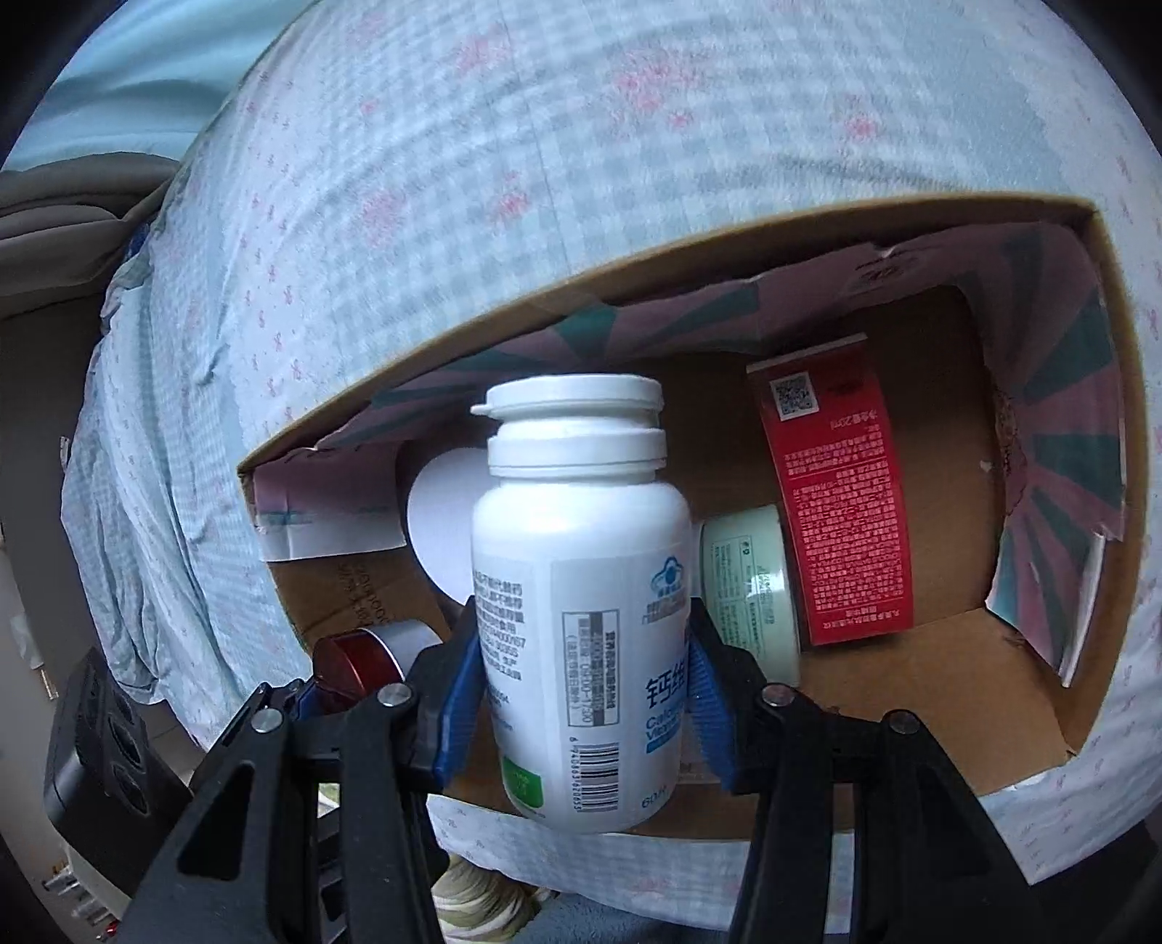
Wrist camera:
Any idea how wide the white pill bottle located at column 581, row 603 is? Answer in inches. Best guess: 1.8 in.
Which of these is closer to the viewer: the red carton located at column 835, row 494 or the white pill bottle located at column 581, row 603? The white pill bottle is closer to the camera.
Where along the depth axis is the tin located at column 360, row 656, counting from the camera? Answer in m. About 0.133 m from the camera.
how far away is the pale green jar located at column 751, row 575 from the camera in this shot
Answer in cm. I'd estimate 12.4 cm.
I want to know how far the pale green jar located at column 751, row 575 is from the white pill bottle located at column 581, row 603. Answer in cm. Roughly 6.7 cm in a straight line.
